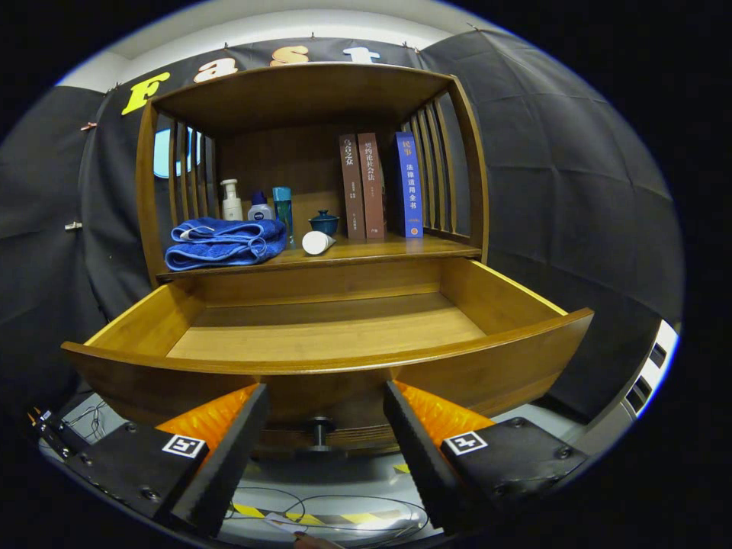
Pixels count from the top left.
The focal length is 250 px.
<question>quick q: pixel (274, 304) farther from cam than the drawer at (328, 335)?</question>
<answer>yes</answer>
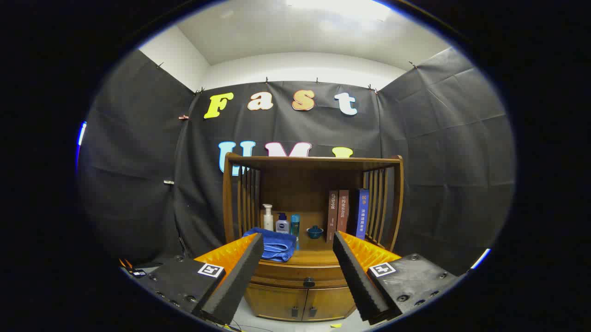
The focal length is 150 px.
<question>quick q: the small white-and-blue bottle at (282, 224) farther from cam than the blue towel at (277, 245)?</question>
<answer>yes</answer>
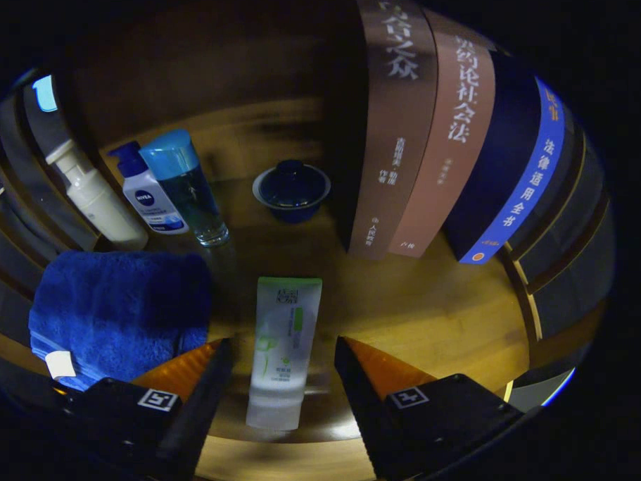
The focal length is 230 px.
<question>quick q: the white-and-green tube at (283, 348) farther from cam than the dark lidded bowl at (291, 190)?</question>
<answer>no</answer>
